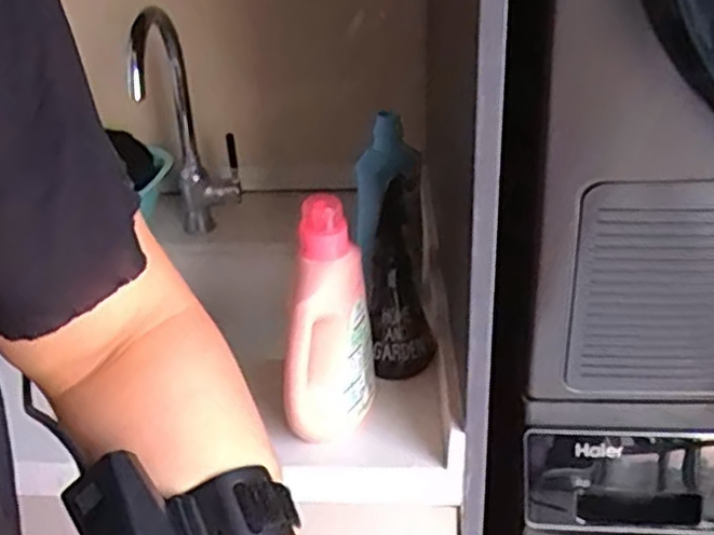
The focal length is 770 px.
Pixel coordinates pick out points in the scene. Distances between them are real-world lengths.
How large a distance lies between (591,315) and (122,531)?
0.466 m

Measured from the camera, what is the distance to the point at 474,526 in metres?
0.747

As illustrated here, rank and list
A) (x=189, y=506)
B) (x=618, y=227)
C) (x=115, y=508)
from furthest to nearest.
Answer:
(x=618, y=227)
(x=189, y=506)
(x=115, y=508)

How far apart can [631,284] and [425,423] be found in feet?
0.860

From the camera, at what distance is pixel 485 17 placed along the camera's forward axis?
0.493m

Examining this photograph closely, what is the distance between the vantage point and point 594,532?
2.370 ft

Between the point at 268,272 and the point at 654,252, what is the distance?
65.1 centimetres

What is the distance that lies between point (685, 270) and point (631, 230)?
6.0 centimetres

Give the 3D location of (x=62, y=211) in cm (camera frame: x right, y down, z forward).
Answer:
(-11.0, -2.1, 28.4)

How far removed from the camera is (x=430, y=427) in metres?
0.787

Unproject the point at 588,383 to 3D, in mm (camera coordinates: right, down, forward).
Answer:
(200, 101, 681)

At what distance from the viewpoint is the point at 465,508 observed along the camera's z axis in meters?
0.742

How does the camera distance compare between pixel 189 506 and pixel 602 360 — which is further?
pixel 602 360

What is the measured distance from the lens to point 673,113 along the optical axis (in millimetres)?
555

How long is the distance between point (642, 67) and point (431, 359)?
0.398 m

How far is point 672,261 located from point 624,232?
4.9 cm

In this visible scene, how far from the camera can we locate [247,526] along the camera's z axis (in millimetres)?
321

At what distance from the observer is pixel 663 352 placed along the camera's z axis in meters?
0.668

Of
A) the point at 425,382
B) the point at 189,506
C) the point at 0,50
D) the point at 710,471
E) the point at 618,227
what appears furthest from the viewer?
the point at 710,471

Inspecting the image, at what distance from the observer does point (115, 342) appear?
35.1 centimetres

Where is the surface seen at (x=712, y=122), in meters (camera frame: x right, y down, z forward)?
(0.250, -0.102, 0.559)

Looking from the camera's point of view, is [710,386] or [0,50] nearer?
[0,50]
